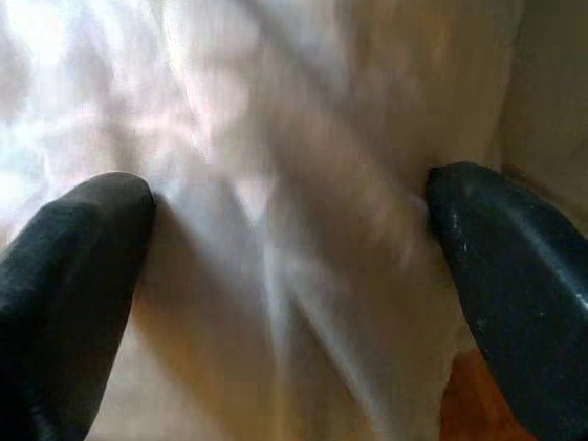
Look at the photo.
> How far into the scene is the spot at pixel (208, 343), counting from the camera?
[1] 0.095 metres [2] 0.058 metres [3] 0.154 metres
1
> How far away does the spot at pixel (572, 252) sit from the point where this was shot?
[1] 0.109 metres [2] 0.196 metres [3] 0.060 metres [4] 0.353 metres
3
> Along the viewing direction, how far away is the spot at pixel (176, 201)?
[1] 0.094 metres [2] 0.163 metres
1
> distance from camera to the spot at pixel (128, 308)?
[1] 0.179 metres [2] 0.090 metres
2
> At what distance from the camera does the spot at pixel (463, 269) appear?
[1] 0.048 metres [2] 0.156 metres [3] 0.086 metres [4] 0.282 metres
3
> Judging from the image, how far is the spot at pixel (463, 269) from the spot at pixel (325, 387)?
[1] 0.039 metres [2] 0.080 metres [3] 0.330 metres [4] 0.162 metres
1
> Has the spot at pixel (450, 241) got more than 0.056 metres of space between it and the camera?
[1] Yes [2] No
1
